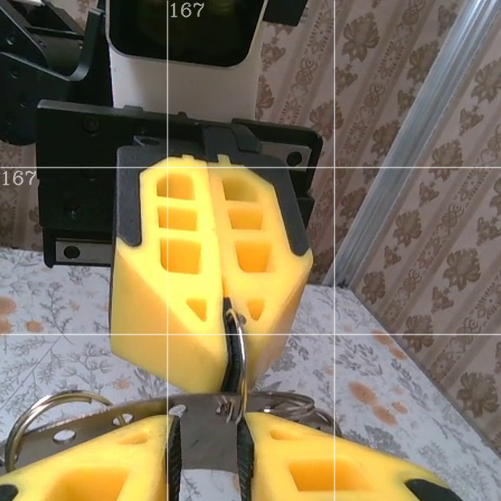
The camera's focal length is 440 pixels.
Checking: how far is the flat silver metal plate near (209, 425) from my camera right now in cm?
9.9
